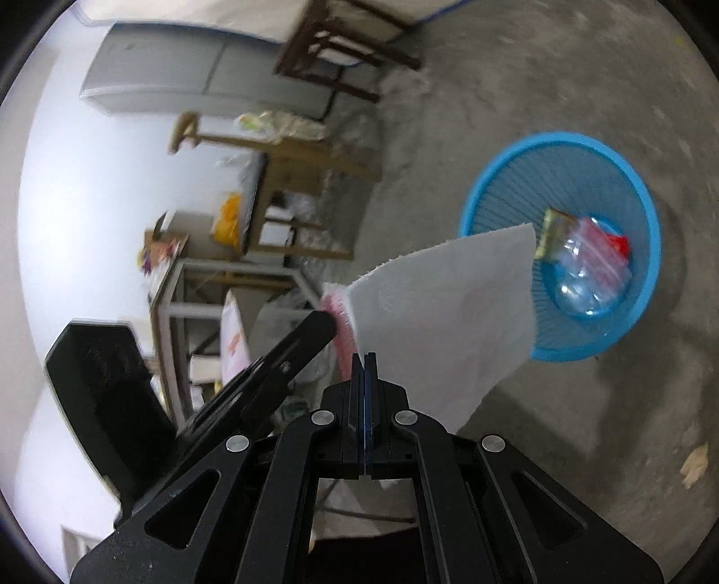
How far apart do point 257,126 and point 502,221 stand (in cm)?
138.9

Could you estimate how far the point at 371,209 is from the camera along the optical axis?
3.030ft

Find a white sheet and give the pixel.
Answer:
[449, 314]

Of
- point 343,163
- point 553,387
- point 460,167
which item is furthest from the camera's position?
point 343,163

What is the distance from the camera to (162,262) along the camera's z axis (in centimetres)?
111.6

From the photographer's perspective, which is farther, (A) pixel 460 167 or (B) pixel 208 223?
(B) pixel 208 223

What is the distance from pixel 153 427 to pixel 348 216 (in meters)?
1.032

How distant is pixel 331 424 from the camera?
78 millimetres

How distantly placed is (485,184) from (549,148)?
0.099m

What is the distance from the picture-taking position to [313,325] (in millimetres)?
148

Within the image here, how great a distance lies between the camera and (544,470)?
1.236 ft

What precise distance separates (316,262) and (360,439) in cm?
128.5

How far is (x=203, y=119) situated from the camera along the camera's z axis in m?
1.419

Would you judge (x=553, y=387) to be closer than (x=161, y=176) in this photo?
Yes

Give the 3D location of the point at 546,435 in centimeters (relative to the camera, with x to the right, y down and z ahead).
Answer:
(33.8, 26.5, 39.4)

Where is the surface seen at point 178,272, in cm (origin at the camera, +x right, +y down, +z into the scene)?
(-87.3, -11.0, 106.5)

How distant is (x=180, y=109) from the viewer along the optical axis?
3.890 ft

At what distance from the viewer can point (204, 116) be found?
139.9 cm
